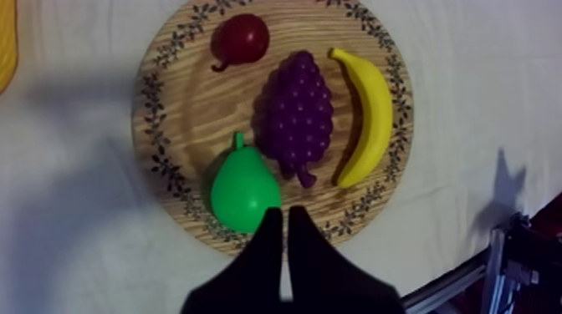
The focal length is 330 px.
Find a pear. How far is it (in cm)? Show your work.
Position in the image: (242, 187)
Edge pixels: (213, 210), (266, 164)
Span in the image = √((266 - 213)² + (210 - 164)²) = 70 px
Actual span ≈ 6.7 cm
Distance = focal length × actual span / span in the image = 330 × 6.7 / 70 = 31.6 cm
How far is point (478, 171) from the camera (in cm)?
46.4
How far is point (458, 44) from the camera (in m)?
0.430
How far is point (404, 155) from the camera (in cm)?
40.3
